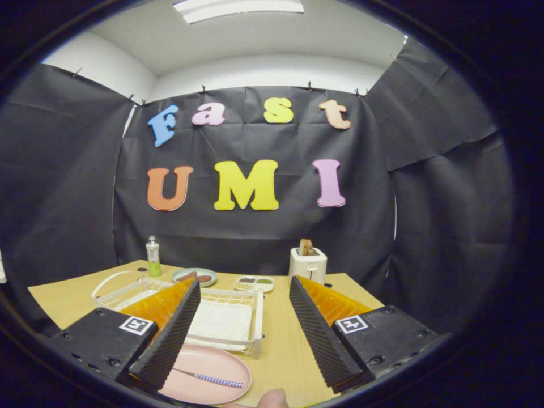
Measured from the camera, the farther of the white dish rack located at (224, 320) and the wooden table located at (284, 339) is the white dish rack.
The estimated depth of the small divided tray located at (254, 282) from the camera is 678 mm.
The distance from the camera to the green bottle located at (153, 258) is 629 mm.
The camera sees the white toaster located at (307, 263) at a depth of 589 mm.
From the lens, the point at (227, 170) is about 986 mm away.
